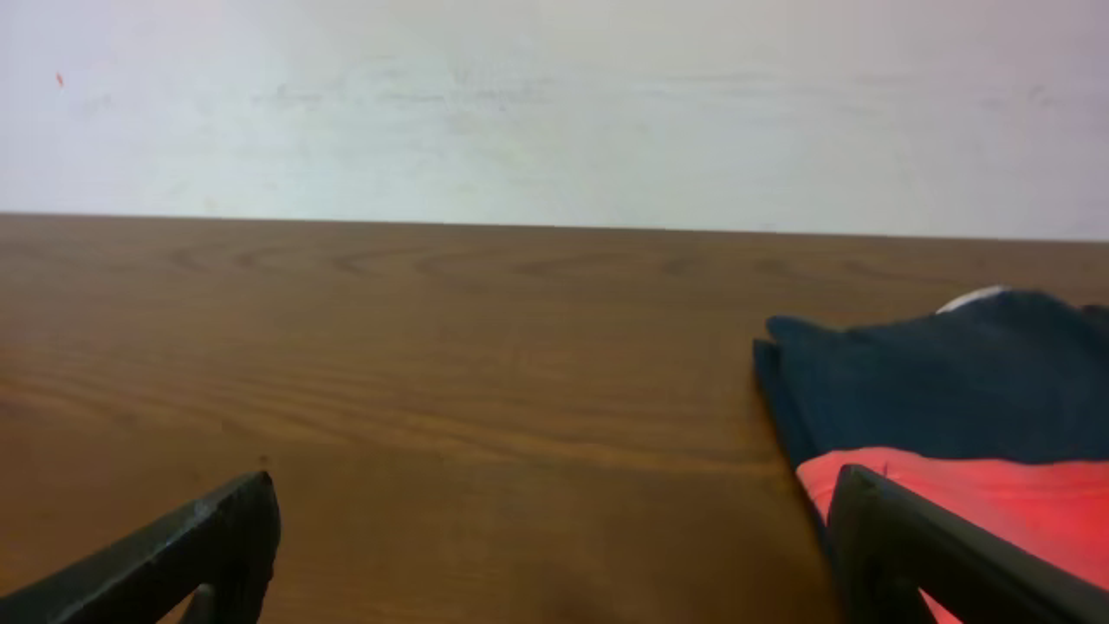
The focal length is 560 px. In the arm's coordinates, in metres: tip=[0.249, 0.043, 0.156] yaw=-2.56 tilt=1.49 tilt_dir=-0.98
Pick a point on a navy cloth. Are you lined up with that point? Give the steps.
Navy cloth: at (972, 382)
Going straight down, the gripper lands: below the image
Offset right in the image ≈ 0.227 m
Offset up in the image ≈ 0.189 m
Image right, in the arm's axes = (cos(yaw), sin(yaw)) = (cos(-2.56), sin(-2.56)) = (-0.836, -0.549)
Image up, in the arm's axes = (-sin(yaw), cos(yaw)) = (0.549, -0.836)
Move = offset right × image right + offset up × image up = 0.227 × (-0.836, -0.549) + 0.189 × (0.549, -0.836) = (-0.086, -0.283) m
New position = tip + move = (0.249, 0.043) + (-0.086, -0.283) = (0.163, -0.240) m
Length of the move = √((-0.086)² + (-0.283)²) = 0.296 m
Lined up (within 0.02 m)? 0.296 ≥ 0.02, so no
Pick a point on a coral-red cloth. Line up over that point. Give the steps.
Coral-red cloth: at (1037, 505)
Going straight down, the gripper lands: below the image
Offset right in the image ≈ 0.213 m
Offset up in the image ≈ 0.115 m
Image right, in the arm's axes = (cos(yaw), sin(yaw)) = (cos(-2.56), sin(-2.56)) = (-0.836, -0.549)
Image up, in the arm's axes = (-sin(yaw), cos(yaw)) = (0.549, -0.836)
Move = offset right × image right + offset up × image up = 0.213 × (-0.836, -0.549) + 0.115 × (0.549, -0.836) = (-0.115, -0.213) m
New position = tip + move = (0.249, 0.043) + (-0.115, -0.213) = (0.134, -0.170) m
Length of the move = √((-0.115)² + (-0.213)²) = 0.242 m
Lined up before the move (within 0.02 m)? 0.242 ≥ 0.02, so no
